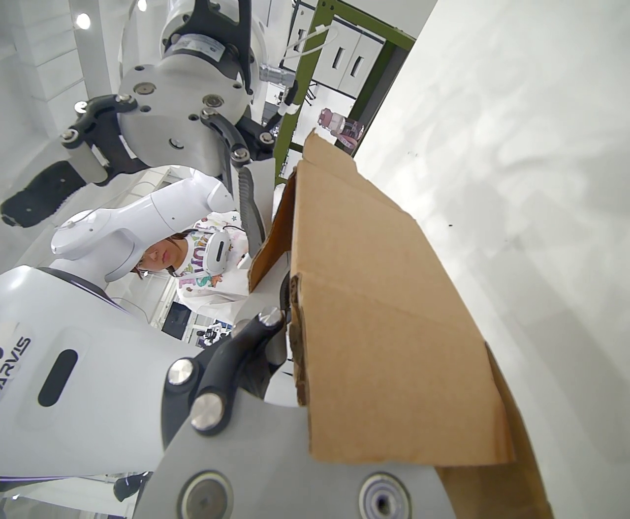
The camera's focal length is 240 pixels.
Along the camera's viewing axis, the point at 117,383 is 12.3in out.
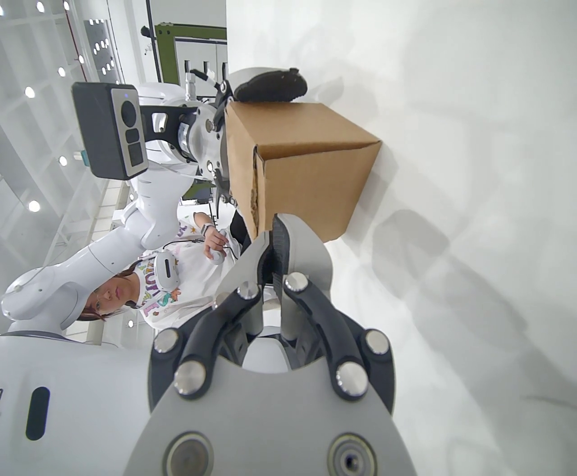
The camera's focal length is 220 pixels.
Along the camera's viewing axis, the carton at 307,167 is 4.6in out.
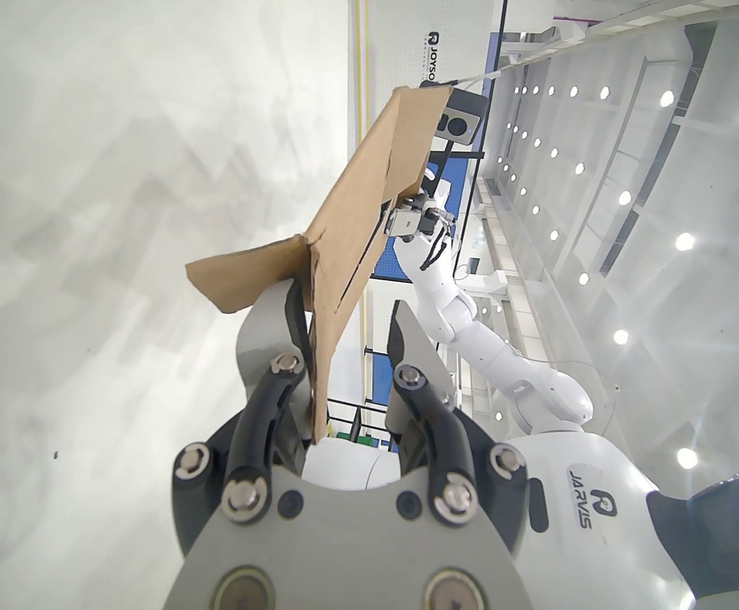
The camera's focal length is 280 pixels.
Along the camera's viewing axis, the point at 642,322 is 125.9in out.
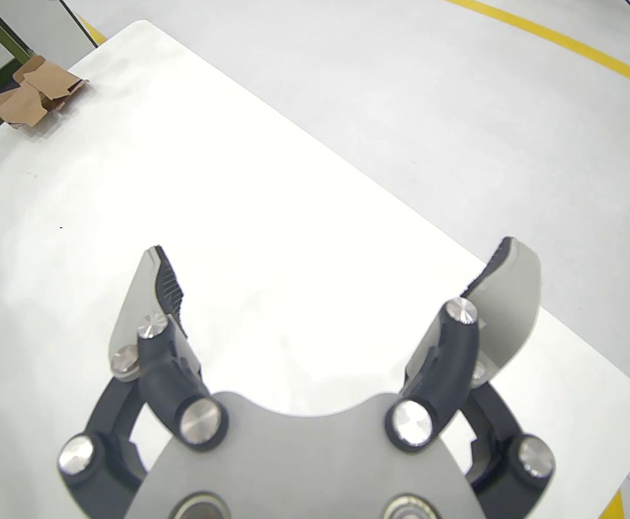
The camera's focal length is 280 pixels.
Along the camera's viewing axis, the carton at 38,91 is 17.7in out.
